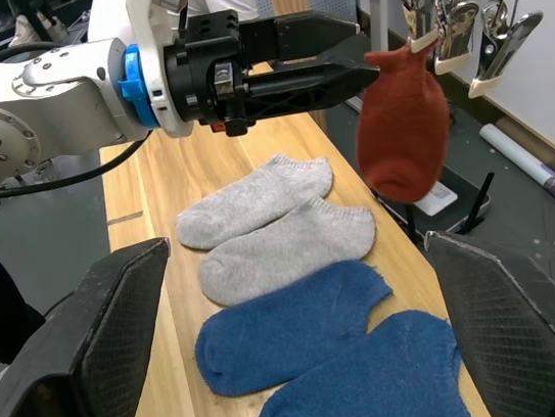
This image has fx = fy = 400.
Operator: Let me know whether pixel (x=160, y=161) is farther from the camera than 30 centimetres. (yes/no)
Robot: yes
Operator: Give the depth of pixel (x=512, y=172) relative to the camera. Roughly is fine. Say it as you would aloud.
Robot: one hundred nineteen centimetres
Operator: What's the camera depth reading for pixel (x=117, y=82)? Roughly is fine. Say it as you would aloud.
Robot: twenty-two centimetres
Operator: how far between pixel (x=117, y=82) and pixel (x=481, y=194)
Roughly is fine. Say it as you would aloud.
Robot: ninety-six centimetres
Operator: What's the extra depth of pixel (x=481, y=194) beyond pixel (x=156, y=104)? Roughly is fine. Say it as you would aloud.
Robot: seventy-six centimetres
Operator: Okay, pixel (x=186, y=325) versus pixel (x=343, y=183): which one's closer to the camera?
Robot: pixel (x=186, y=325)
